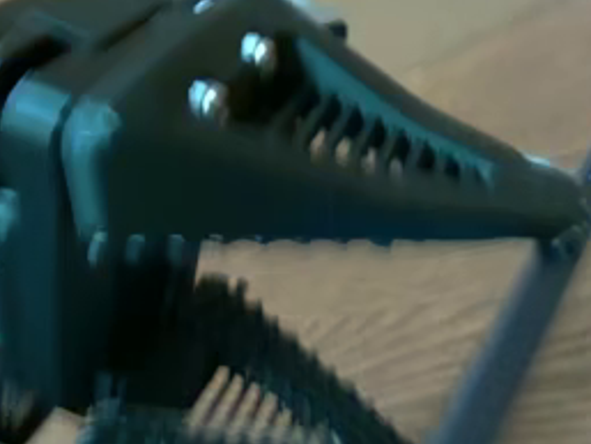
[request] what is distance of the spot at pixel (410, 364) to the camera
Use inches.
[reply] Looks like 15.5 in.
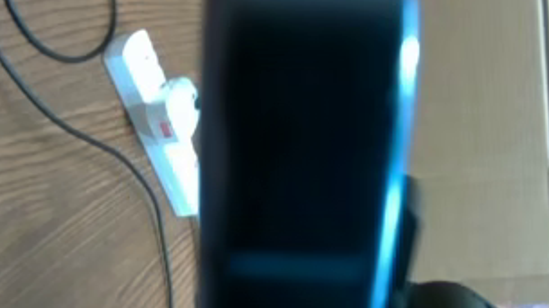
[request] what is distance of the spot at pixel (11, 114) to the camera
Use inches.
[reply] Looks like 16.1 in.
